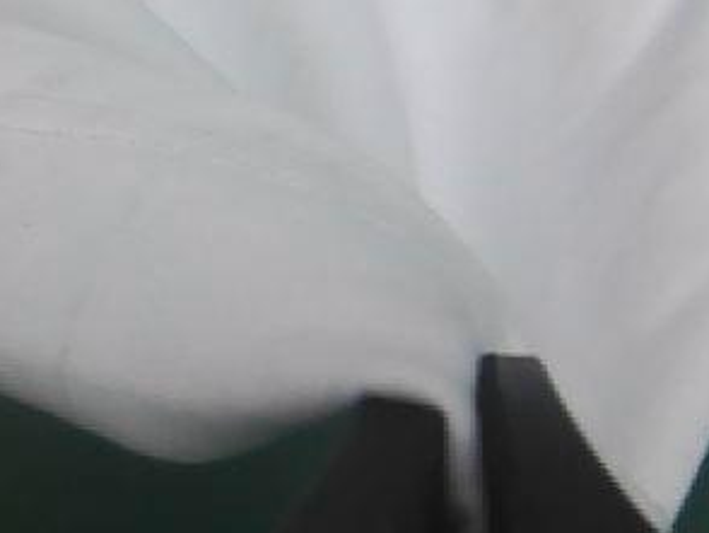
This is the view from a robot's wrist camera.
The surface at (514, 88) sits 28.8 centimetres from the camera.
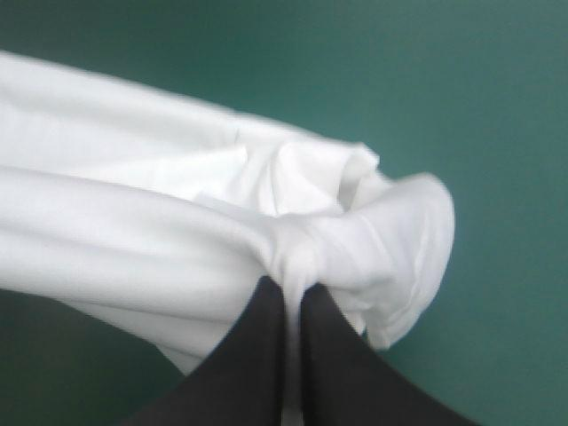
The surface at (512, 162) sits 27.7 centimetres from the camera.
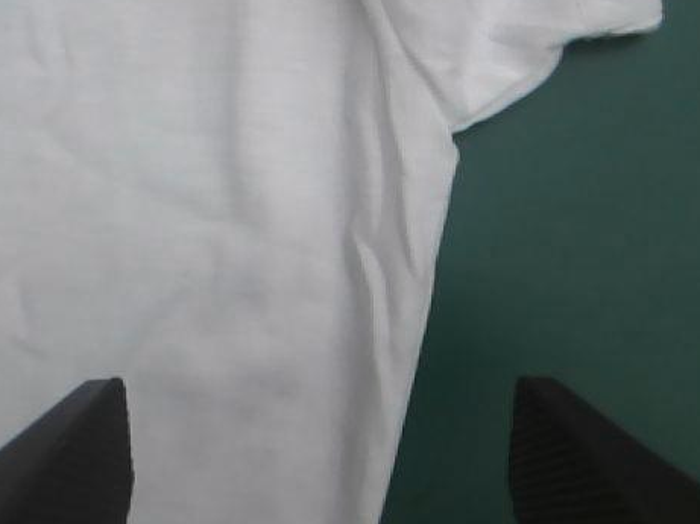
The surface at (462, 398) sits 20.6 centimetres from the camera.
